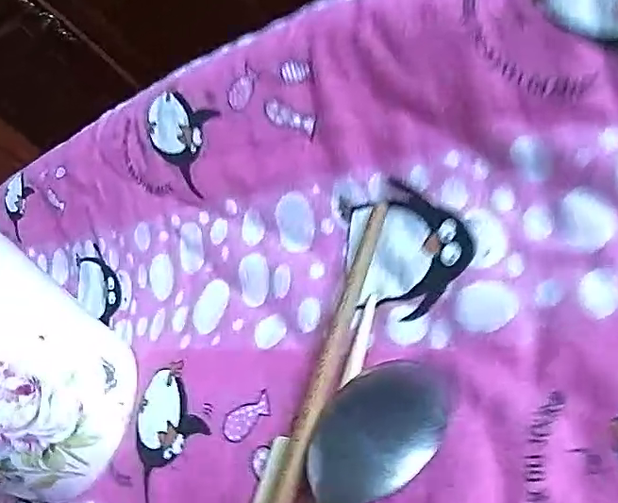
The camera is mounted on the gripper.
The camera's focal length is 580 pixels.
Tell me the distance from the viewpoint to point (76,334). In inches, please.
Point (76,334) appears at a camera distance of 9.2 in.

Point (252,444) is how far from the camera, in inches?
Point (252,444) appears at a camera distance of 7.3 in.

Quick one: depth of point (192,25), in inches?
From the lens, point (192,25) is about 37.8 in away.

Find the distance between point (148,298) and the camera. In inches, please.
The z-distance from the camera to point (148,298) is 11.0 in.

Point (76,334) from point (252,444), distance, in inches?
A straight line from point (76,334) to point (252,444) would be 3.9 in long.

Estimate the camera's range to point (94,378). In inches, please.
From the viewpoint of this photo, point (94,378) is 9.2 in away.

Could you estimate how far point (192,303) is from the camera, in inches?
The range from the camera to point (192,303) is 9.9 in.

